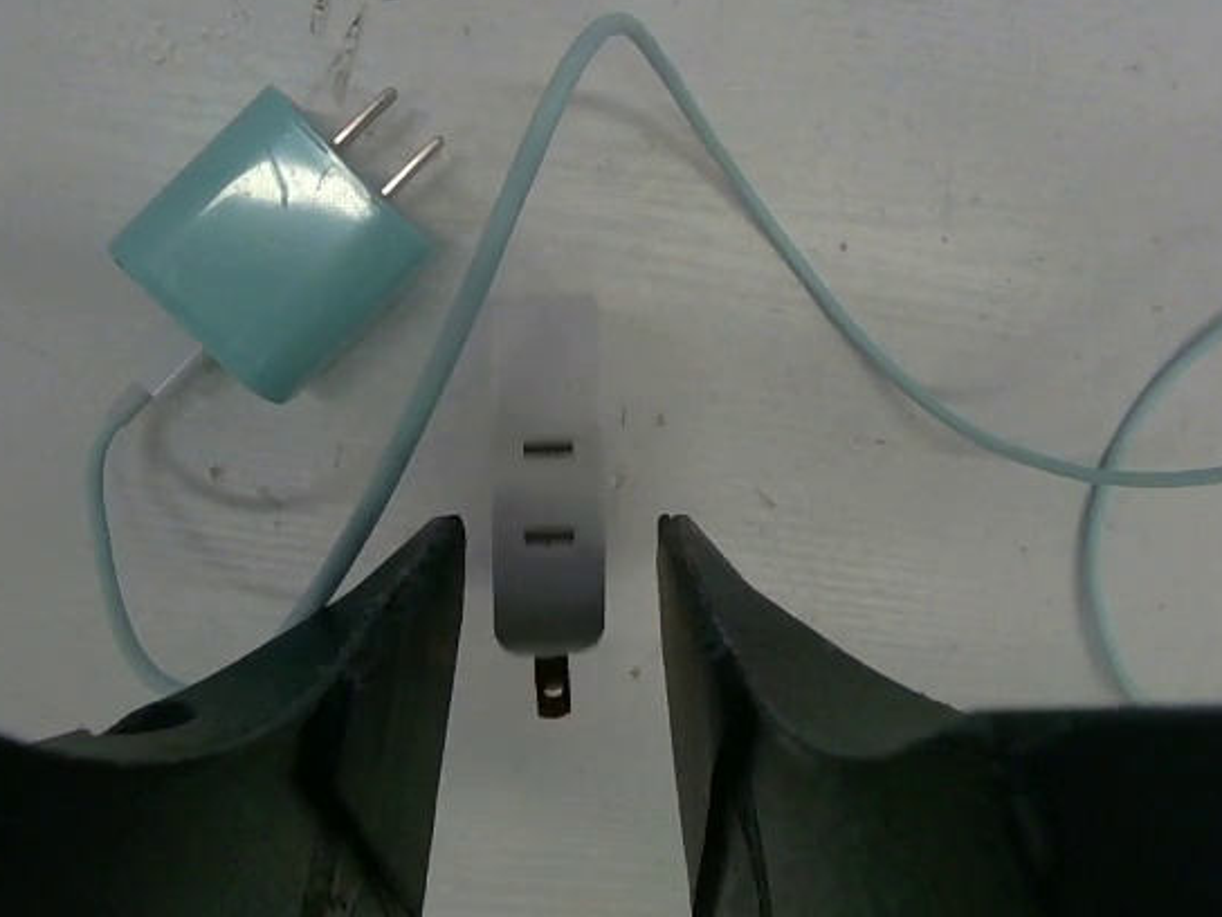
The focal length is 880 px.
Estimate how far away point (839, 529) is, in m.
0.199
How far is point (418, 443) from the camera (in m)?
0.188
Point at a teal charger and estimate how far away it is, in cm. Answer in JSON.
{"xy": [270, 252], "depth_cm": 15.3}
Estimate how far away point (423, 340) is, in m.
0.185
